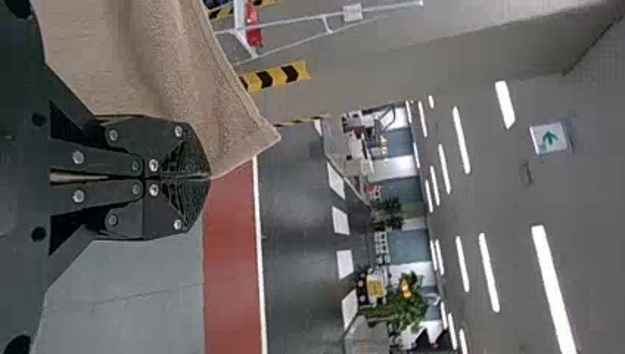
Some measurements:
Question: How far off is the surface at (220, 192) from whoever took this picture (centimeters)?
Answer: 239.0 centimeters

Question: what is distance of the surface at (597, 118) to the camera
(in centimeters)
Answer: 219.0 centimeters

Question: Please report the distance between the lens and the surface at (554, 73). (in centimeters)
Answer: 243.9 centimeters

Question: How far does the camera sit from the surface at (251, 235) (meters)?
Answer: 2.794 meters

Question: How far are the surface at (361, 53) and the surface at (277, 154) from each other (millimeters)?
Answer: 1991 millimeters

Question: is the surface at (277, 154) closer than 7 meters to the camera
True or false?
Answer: true

